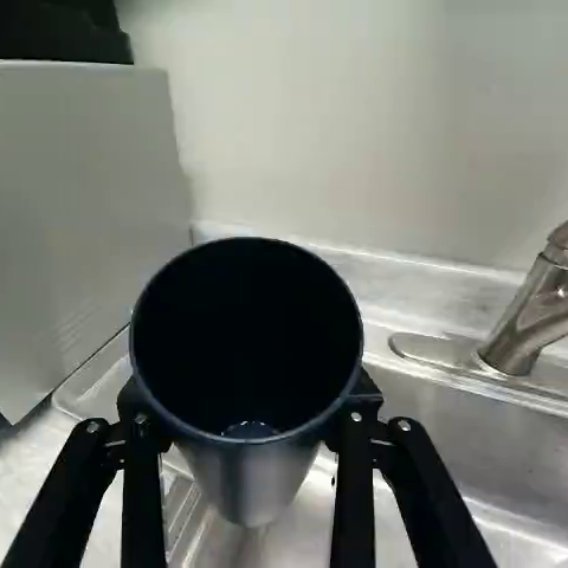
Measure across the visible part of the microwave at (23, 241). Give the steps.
Real size ≈ 30.0 cm
Endpoints: (23, 62), (23, 417)
Size in the image = 417 - 62 = 355 px
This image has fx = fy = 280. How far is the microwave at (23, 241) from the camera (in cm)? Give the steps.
Distance from the camera = focal length × real size / size in the image = 280 × 30.0 / 355 = 23.7 cm
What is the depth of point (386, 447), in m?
0.112
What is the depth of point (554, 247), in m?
0.258
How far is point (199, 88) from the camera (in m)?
0.396
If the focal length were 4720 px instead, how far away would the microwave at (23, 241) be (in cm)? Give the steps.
Distance from the camera = focal length × real size / size in the image = 4720 × 30.0 / 355 = 398.9 cm
